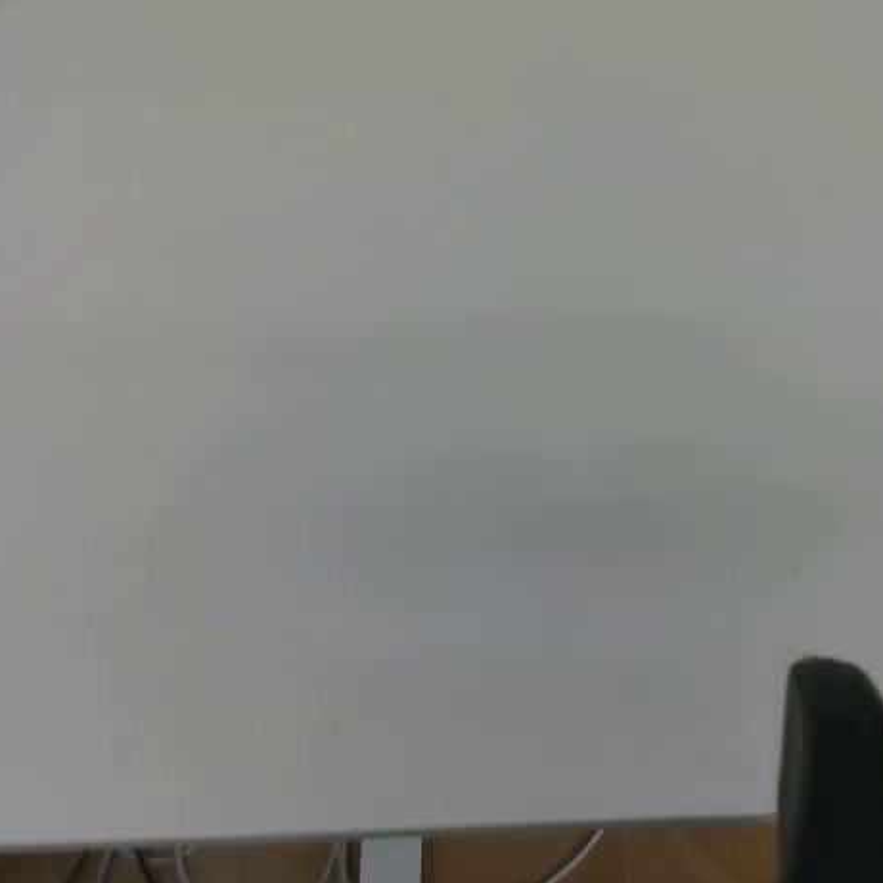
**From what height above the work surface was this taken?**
Approximately 45.3 cm

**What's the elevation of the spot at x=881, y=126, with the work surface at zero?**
Approximately 0.0 cm

